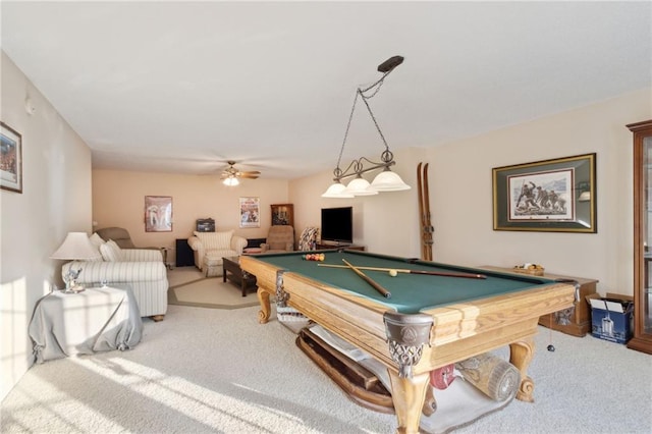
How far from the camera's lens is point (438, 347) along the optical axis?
1566mm

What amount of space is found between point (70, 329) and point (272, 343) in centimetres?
172

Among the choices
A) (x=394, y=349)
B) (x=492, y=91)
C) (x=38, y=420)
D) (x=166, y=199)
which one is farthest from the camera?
(x=166, y=199)

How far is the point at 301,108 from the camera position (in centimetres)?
321

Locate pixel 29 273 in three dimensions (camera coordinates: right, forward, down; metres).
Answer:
(-2.36, 2.47, 0.45)

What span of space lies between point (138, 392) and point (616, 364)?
362cm

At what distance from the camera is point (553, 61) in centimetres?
231

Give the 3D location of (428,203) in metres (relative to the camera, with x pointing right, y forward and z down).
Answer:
(1.62, 4.91, -0.22)

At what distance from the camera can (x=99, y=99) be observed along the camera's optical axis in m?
2.94

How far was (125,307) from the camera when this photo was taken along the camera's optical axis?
294 cm

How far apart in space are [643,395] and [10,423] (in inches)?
154

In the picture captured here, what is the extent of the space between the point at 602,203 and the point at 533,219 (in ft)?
2.21

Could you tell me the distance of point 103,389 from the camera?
2.16 meters

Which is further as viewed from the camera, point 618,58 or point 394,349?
point 618,58

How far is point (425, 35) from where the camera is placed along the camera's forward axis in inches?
75.9

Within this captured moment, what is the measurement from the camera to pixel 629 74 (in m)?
2.55

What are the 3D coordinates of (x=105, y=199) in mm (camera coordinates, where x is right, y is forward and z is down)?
(-4870, 6855, -394)

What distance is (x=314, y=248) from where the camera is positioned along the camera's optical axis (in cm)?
682

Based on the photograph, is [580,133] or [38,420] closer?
[38,420]

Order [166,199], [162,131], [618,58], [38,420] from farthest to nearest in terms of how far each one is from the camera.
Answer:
[166,199], [162,131], [618,58], [38,420]

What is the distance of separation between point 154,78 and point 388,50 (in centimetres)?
185

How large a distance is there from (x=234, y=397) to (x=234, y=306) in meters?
2.22

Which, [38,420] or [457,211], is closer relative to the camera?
[38,420]
